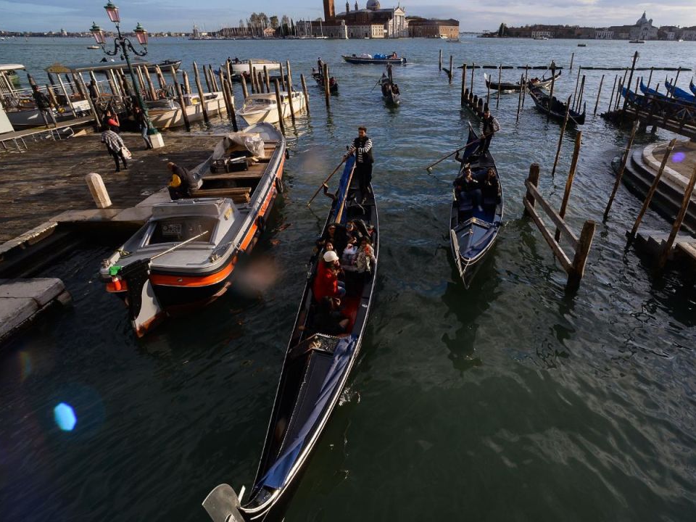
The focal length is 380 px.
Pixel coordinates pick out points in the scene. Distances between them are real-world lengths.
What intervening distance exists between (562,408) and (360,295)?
13.5 feet

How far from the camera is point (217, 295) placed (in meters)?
8.88

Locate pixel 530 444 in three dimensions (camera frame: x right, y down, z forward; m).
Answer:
(2.78, 2.77, 5.44)

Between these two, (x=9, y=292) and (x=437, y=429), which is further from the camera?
(x=9, y=292)

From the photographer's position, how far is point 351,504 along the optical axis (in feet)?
16.4

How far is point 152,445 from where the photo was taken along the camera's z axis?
6.03 meters

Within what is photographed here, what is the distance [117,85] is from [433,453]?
38216 mm

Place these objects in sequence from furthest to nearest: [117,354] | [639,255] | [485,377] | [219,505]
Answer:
[639,255] > [117,354] > [485,377] > [219,505]

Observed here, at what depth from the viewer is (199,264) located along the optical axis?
8.42 meters

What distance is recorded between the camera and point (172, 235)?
9.35m

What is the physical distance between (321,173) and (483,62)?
66279 millimetres

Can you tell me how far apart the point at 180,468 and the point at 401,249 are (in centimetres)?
715

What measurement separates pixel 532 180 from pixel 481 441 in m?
8.28

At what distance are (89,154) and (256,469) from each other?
17190 millimetres

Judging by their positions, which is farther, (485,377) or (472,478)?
(485,377)

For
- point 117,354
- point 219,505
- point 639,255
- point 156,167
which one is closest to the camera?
point 219,505

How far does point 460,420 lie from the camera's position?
19.4ft

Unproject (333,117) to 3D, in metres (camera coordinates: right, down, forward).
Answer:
(-0.92, -10.80, 28.77)

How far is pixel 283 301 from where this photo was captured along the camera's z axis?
903cm

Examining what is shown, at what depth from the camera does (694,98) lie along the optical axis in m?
23.6

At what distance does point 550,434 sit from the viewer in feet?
18.1

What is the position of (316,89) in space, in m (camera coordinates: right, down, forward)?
(-3.28, -19.53, 43.90)

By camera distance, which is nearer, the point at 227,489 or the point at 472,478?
the point at 227,489
